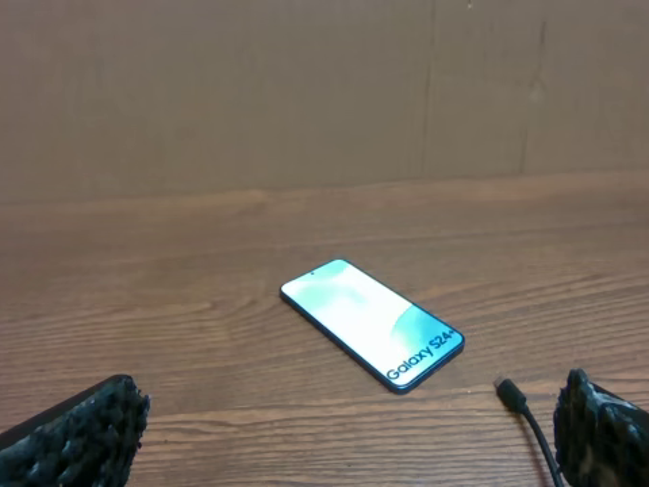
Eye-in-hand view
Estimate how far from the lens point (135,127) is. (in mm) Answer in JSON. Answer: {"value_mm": 587}
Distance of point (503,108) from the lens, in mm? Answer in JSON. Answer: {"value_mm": 580}
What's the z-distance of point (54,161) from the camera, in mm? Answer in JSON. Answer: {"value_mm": 608}
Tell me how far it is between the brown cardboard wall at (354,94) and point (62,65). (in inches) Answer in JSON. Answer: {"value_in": 14.0}
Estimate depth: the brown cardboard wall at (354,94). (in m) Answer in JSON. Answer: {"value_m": 0.570}
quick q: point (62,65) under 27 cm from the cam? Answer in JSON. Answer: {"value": false}
